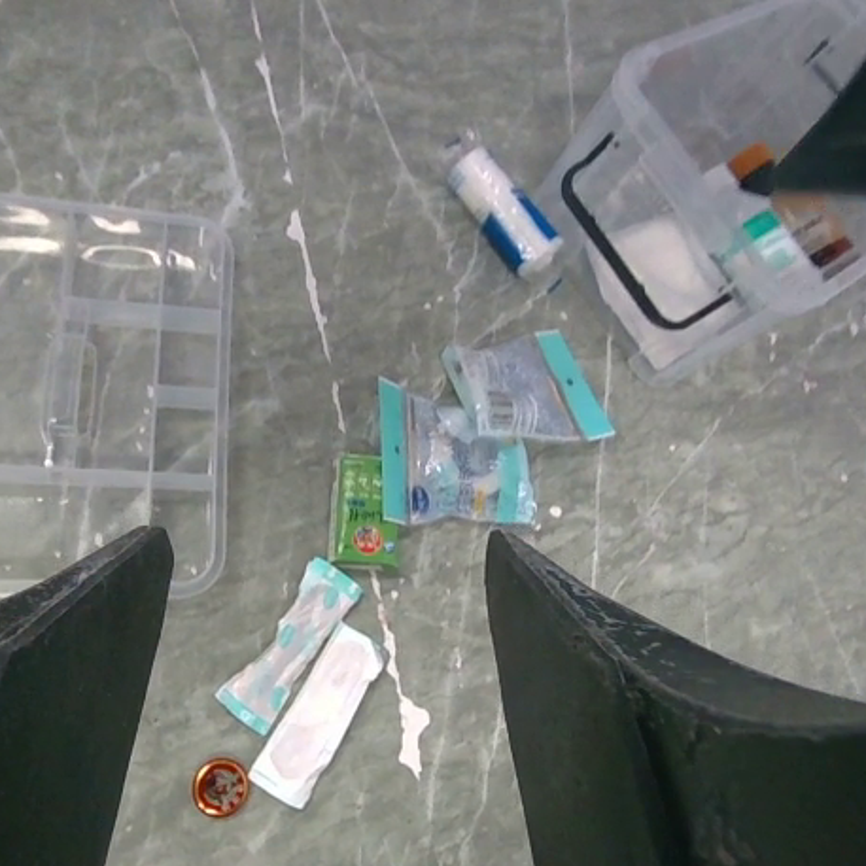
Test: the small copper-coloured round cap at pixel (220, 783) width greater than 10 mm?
Yes.
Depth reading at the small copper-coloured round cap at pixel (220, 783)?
Approximately 342 mm.
